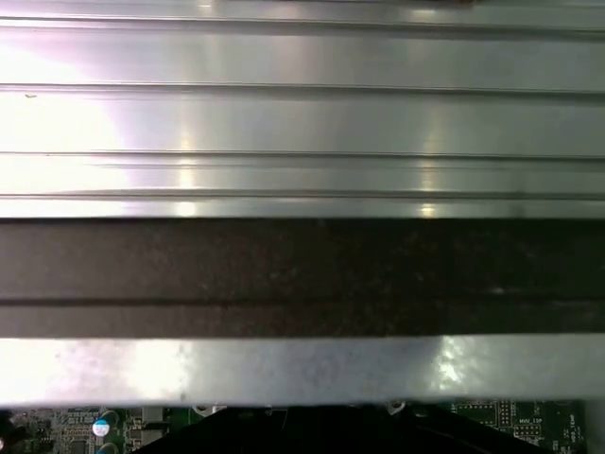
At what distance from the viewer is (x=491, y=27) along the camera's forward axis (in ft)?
0.725

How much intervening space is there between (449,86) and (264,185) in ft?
0.407

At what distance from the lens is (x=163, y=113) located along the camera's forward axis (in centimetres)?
21.6

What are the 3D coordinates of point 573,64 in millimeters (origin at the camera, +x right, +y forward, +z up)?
(161, 220, 99)

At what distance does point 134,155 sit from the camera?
216mm

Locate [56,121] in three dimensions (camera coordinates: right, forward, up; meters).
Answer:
(-0.143, 0.214, 0.064)

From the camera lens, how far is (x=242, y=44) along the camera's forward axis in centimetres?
21.7

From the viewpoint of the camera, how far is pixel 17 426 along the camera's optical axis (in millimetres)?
176

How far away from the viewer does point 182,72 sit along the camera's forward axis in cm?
21.6

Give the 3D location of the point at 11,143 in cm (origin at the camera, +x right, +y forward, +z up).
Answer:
(-16.7, 21.3, 5.1)

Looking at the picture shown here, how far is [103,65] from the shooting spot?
215 mm

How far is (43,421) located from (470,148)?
266 mm

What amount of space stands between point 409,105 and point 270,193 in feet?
0.317

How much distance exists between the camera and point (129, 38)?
0.215 metres

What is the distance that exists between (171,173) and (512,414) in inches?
8.74

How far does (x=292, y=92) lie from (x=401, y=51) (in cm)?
6.9

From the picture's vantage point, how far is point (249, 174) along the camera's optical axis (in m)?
0.217

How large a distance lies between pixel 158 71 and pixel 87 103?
45 mm
